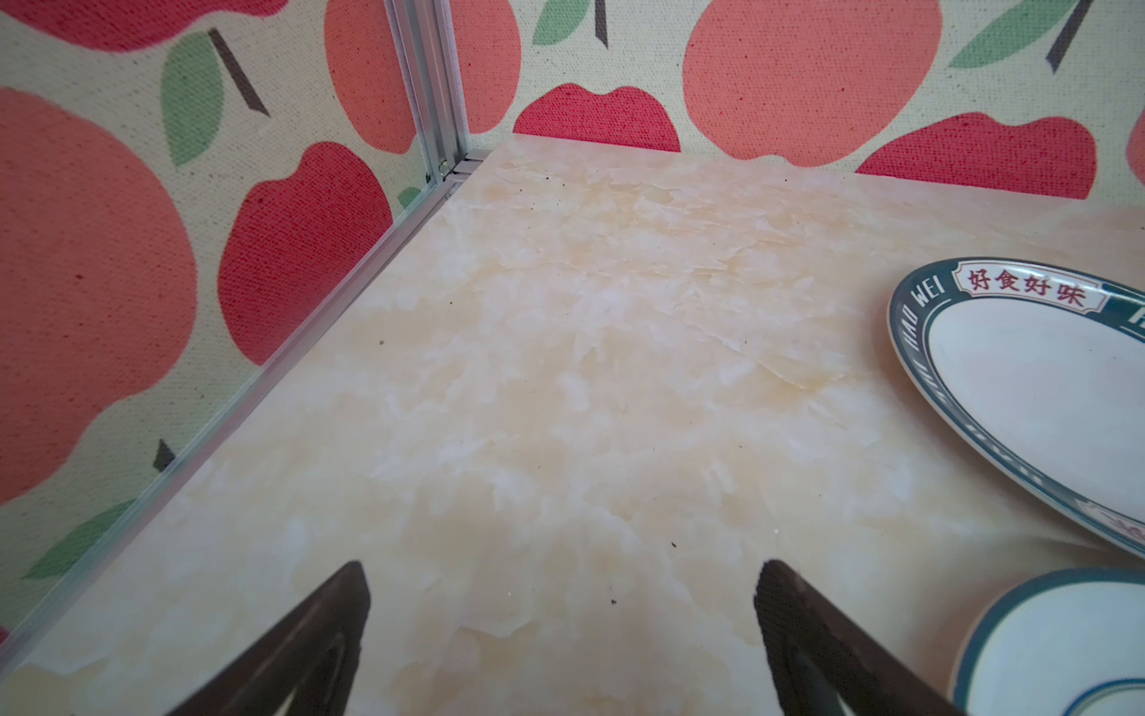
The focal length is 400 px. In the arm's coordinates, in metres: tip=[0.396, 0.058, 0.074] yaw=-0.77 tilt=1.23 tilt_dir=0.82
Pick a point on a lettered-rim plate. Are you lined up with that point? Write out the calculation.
Lettered-rim plate: at (1021, 383)
Where the gripper would land if it went straight down: (567, 641)
Error right in the picture ≈ 0.233 m
Error up in the picture ≈ 0.100 m
Picture right, in the arm's axes = (cos(yaw), sin(yaw)) = (cos(-0.77), sin(-0.77)) = (0.718, -0.696)
Picture up, in the arm's axes = (-sin(yaw), cos(yaw)) = (0.696, 0.718)
Move = error right × picture right + error up × picture up = 0.233 × (0.718, -0.696) + 0.100 × (0.696, 0.718) = (0.237, -0.090) m
Goal = tip + move = (0.396, 0.058) + (0.237, -0.090) = (0.633, -0.032) m
Distance to move = √(0.237² + (-0.090)²) = 0.254 m
Lined up (within 0.02 m)? 0.254 ≥ 0.02, so no
